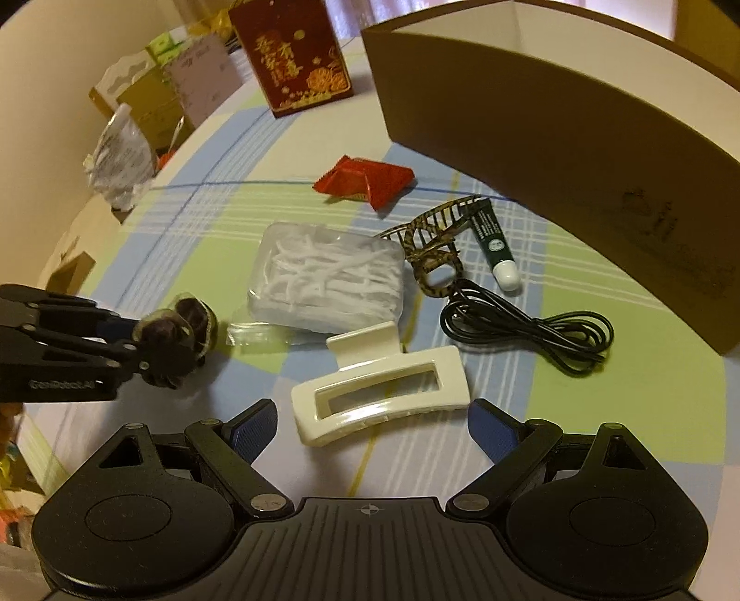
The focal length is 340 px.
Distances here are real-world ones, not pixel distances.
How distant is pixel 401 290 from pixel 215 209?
0.23 metres

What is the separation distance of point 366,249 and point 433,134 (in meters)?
0.13

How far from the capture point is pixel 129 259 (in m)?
0.32

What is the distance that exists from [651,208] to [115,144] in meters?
1.26

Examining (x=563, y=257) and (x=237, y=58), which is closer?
(x=563, y=257)

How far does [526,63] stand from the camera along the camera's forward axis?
5.21 inches

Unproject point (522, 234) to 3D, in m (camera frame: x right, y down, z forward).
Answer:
(0.105, -0.059, 0.218)

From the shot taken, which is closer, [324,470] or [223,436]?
[223,436]

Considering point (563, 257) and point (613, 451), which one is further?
point (563, 257)

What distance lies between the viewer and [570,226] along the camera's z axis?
7.96 inches

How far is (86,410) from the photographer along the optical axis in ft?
0.76

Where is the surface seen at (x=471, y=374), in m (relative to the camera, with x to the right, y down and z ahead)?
(0.056, 0.030, 0.181)

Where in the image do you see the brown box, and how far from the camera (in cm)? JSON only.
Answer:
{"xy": [577, 153], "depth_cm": 15.4}

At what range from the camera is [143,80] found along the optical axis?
2.428ft

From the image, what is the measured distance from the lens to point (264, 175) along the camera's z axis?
12.58 inches

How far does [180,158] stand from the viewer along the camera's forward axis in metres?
0.40

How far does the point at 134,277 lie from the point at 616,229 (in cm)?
41.7

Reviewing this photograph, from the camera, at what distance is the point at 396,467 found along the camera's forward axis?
16.6 cm
